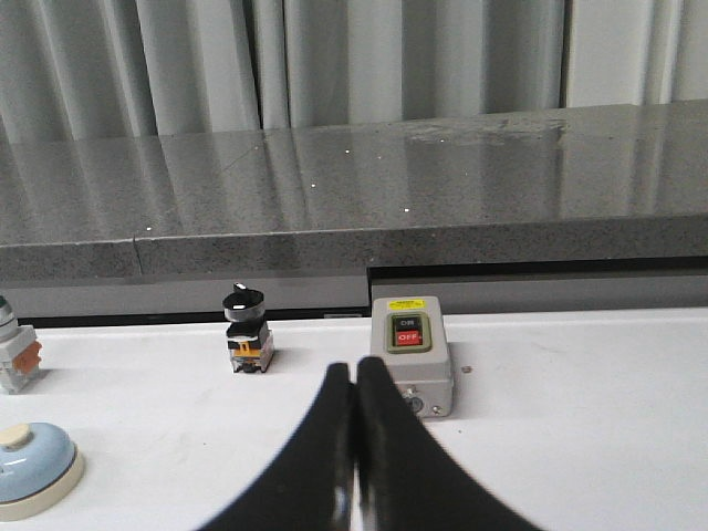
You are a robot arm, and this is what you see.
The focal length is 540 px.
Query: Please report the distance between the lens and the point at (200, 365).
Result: 19.2 in
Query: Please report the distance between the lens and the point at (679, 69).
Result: 38.9 in
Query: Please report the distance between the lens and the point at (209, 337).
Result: 21.0 in
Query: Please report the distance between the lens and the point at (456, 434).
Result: 15.1 in
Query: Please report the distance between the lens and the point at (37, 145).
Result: 43.2 in
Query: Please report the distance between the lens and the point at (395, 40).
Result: 41.0 in
